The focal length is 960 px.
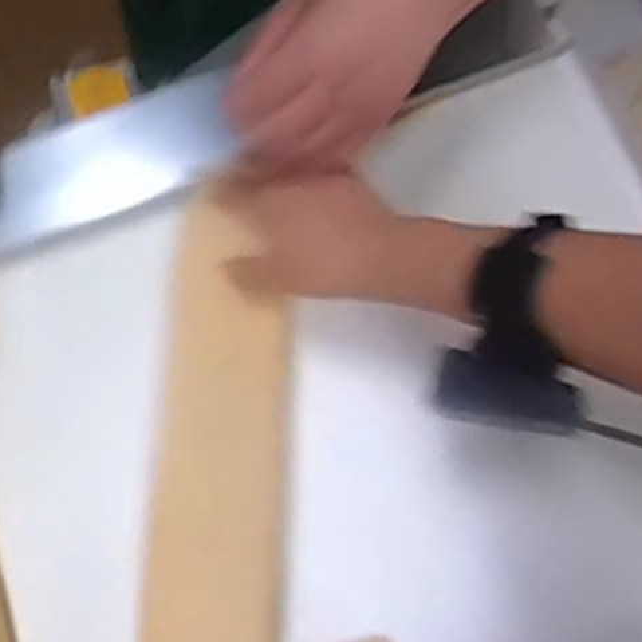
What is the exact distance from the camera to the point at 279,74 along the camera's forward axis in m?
0.478

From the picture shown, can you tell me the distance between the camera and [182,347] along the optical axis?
23.72 inches

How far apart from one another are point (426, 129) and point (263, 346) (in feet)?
0.689

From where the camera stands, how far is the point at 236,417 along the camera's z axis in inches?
23.57

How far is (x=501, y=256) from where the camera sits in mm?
470

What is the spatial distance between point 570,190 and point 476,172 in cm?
6.7

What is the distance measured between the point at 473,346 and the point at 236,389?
0.170 m

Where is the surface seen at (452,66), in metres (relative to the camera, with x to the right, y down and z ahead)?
(0.090, -0.179, 0.685)

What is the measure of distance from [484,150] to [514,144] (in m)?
0.021

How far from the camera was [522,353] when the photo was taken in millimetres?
486

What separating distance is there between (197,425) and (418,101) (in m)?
0.279

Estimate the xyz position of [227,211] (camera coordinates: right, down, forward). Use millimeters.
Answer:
(-60, -69, 600)

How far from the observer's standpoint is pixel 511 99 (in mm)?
694

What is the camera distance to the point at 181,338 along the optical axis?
60.2cm

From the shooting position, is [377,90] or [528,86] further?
[528,86]

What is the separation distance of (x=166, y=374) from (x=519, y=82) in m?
0.321

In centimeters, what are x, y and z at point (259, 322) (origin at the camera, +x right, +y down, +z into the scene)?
(-3.9, 0.0, 59.9)

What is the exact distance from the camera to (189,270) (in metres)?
0.598

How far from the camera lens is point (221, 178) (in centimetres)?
61.1
